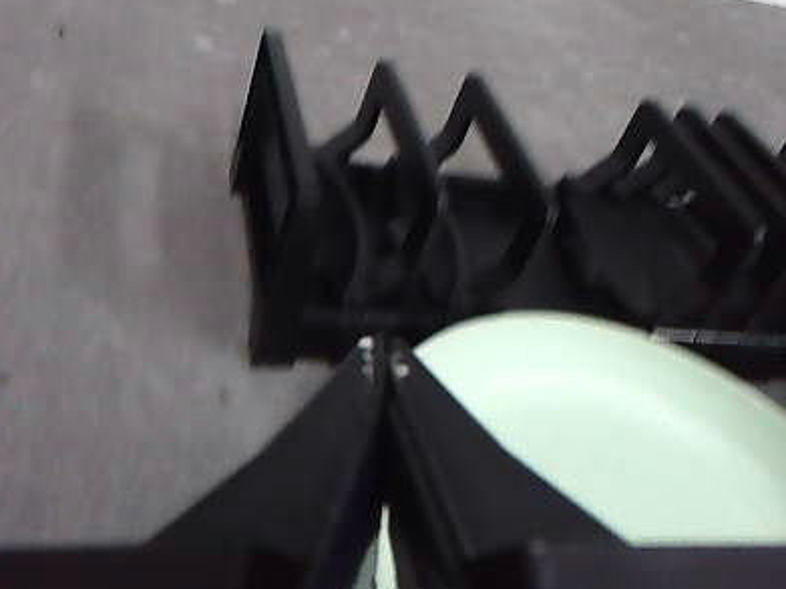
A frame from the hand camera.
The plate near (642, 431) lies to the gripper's right.
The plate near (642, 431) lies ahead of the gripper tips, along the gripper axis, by 7.6 in.
